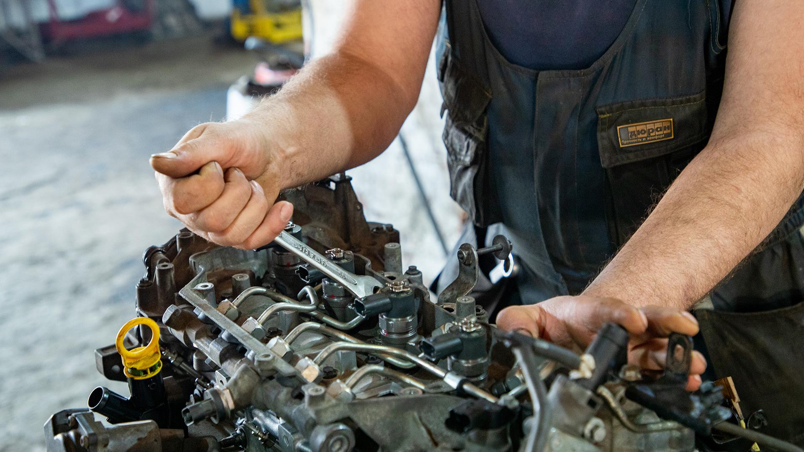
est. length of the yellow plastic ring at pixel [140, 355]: 5.2 centimetres.
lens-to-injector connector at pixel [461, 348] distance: 86.2 centimetres.
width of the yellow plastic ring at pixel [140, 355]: 3.5 centimetres.
